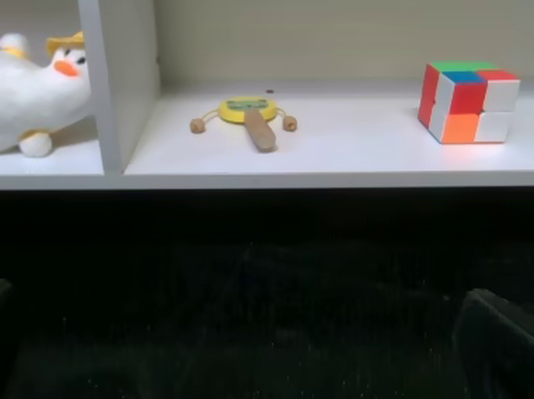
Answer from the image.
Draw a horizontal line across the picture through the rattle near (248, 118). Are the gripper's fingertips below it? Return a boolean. true
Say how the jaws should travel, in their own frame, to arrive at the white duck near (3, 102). left 171 millimetres, then down 50 millimetres, then forward 226 millimetres
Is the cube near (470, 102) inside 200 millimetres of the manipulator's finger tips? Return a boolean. false
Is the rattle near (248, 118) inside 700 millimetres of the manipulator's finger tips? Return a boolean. true
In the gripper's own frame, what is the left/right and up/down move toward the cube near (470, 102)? right 163 millimetres, then down 52 millimetres
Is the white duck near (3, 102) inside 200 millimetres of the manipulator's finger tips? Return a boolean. false
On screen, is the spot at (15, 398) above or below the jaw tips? below
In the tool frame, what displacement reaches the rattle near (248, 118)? right 3 millimetres, then down 84 millimetres, then forward 278 millimetres
